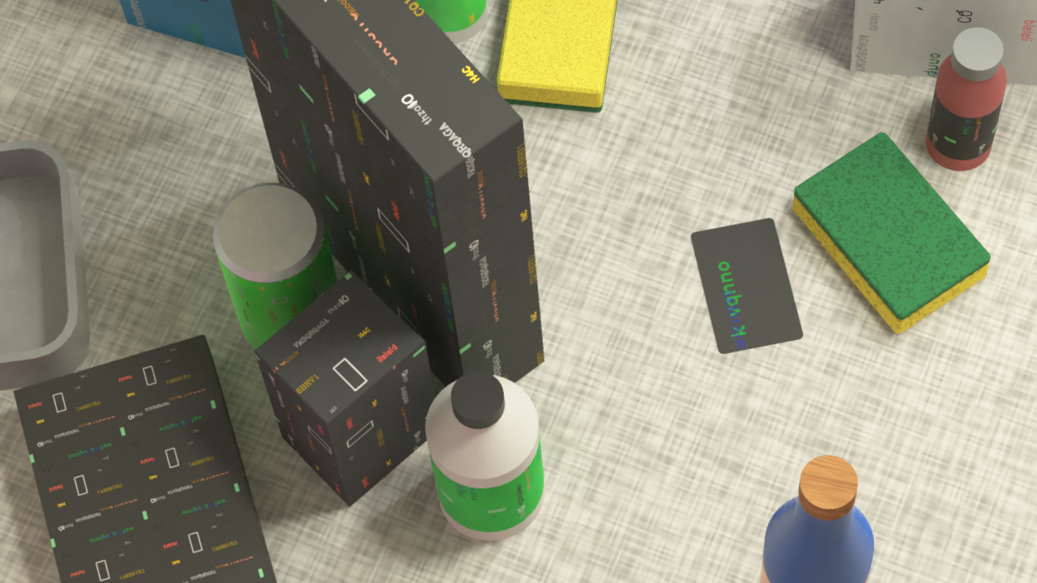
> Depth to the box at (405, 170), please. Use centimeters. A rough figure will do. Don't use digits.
One hundred forty-six centimetres.
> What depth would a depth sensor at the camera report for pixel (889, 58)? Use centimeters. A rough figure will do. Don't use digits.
One hundred seventy-eight centimetres.
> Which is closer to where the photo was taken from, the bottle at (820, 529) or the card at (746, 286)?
The bottle.
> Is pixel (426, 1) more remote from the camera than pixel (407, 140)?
Yes.
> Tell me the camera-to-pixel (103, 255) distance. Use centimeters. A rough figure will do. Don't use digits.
One hundred seventy-six centimetres.
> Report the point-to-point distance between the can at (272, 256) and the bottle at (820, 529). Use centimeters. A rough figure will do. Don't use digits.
Thirty-eight centimetres.
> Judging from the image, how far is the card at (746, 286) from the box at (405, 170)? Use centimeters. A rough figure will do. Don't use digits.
Thirty-five centimetres.
